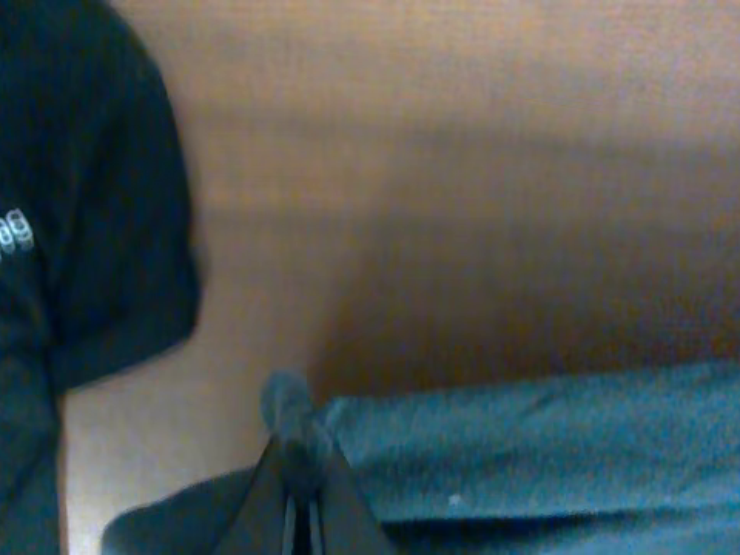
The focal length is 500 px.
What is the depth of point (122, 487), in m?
0.26
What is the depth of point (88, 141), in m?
0.24
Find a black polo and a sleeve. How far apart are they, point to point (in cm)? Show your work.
Black polo: pixel (6, 282), depth ≈ 23.9 cm
Sleeve: pixel (124, 287), depth ≈ 24.4 cm
Difference in the image plane ≈ 5.5 cm
Depth difference = 24.4 - 23.9 = 0.5 cm
Straight-line distance = √(difference in the image plane² + depth difference²) = √(5.5² + 0.5²) = 5.5 cm
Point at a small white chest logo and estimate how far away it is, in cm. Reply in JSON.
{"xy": [6, 236], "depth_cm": 23.9}
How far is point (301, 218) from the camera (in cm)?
25.9
